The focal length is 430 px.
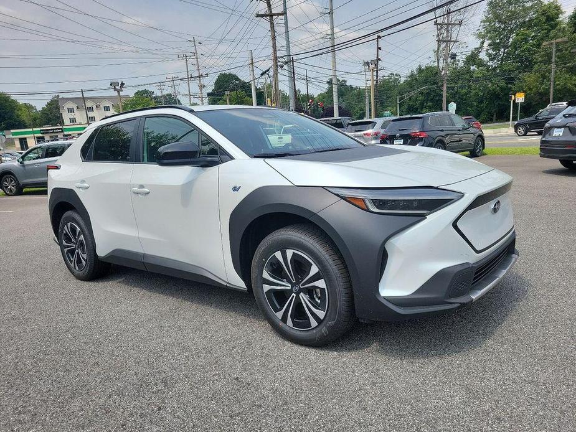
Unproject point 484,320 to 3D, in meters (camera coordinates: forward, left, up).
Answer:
(3.04, -1.39, -0.74)

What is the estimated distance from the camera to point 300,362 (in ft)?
8.83

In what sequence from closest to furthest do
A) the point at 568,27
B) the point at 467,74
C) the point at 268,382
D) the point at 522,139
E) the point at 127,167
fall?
1. the point at 268,382
2. the point at 127,167
3. the point at 522,139
4. the point at 568,27
5. the point at 467,74

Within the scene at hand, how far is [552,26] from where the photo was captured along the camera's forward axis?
6381 centimetres

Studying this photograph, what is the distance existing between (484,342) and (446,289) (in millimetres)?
648

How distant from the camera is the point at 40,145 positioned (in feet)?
48.3

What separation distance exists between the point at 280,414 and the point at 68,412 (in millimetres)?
1175

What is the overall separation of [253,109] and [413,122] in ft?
33.4

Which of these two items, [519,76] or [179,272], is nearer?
[179,272]

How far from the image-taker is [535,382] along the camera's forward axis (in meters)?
2.31

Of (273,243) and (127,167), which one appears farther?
(127,167)

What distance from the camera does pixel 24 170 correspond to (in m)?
15.0

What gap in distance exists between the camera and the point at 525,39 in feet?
213

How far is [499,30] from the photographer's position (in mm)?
70125

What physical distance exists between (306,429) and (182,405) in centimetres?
71

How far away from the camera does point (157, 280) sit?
454 cm

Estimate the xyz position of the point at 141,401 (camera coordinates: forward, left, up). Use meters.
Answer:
(2.41, 0.82, -1.04)

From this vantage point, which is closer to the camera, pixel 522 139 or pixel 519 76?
pixel 522 139

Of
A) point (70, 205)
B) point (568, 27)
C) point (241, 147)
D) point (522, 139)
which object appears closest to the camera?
point (241, 147)

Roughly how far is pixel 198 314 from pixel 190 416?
4.36 ft

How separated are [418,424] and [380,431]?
194 mm

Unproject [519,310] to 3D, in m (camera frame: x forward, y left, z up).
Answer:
(3.15, -1.71, -0.70)

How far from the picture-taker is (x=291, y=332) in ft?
9.44
